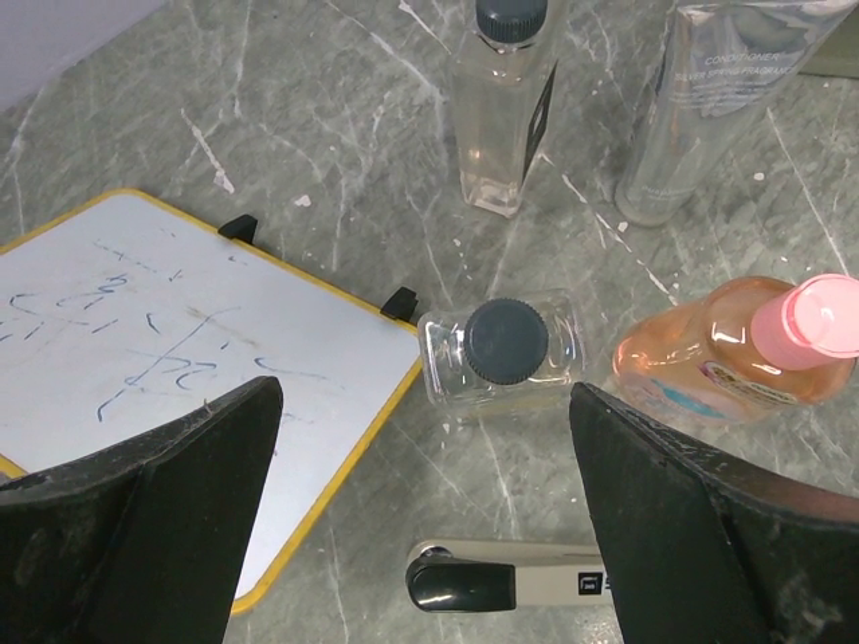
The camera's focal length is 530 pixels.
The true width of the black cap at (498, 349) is 35mm.
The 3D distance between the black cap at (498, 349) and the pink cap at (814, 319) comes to 112mm.
